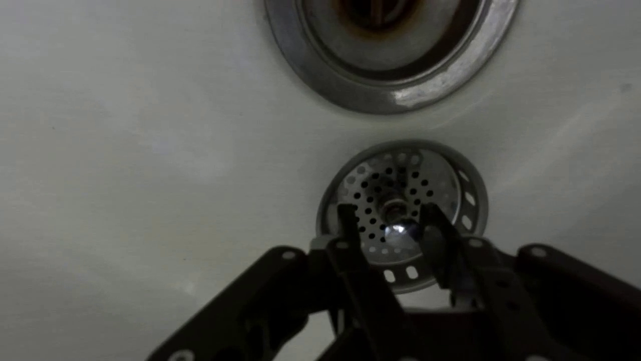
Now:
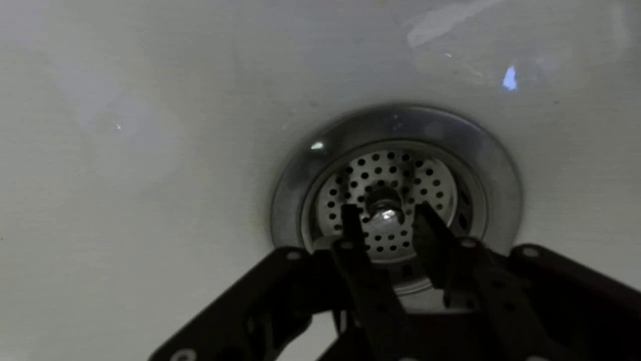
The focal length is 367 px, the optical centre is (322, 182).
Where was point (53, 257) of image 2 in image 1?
[104, 137]
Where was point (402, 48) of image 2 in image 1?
out of view
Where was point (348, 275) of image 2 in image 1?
on the gripper
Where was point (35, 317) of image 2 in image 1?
[112, 207]
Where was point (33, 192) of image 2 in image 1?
[64, 69]
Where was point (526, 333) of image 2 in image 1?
on the gripper
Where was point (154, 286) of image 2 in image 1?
[196, 139]
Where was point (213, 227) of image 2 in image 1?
[224, 52]
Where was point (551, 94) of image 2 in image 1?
out of view
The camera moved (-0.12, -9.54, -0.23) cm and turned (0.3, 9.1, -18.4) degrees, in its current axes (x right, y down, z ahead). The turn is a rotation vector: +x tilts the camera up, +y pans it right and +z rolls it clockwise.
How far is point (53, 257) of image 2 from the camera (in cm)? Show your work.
In image 1: (104, 137)
Lens distortion: small
Corrected for the turn = (104, 137) rotated by (-0.3, -9.1, 18.4) degrees = (47, 50)
Shift in y = 50 - 257 = -207 px
Pixels from centre = 50 - 182 = -132 px
Depth = (focal length × move down - pixels from centre × move ahead) / shift = (367 × (-9.54) - (-132) × (-0.23)) / (-207) = (-3501.18 - 30.36) / (-207) = -3531.54 / (-207) = 17.1 cm
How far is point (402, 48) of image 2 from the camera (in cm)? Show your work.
In image 1: out of view, so can't triangulate
Depth by eye ≈ 13.2 cm
